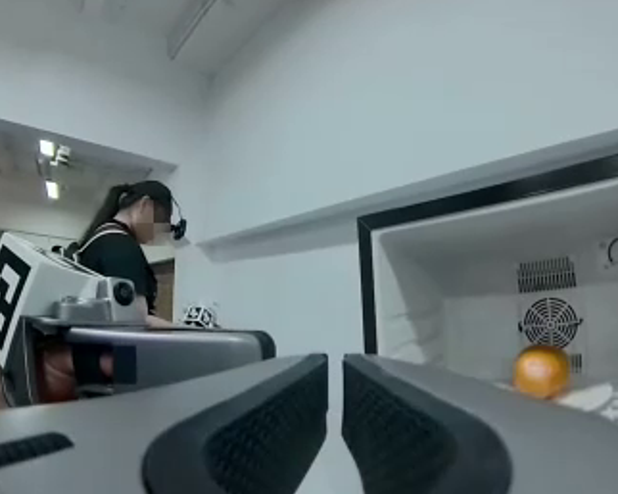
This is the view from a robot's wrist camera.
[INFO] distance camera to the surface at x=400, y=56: 3 ft
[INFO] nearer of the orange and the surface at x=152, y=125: The orange
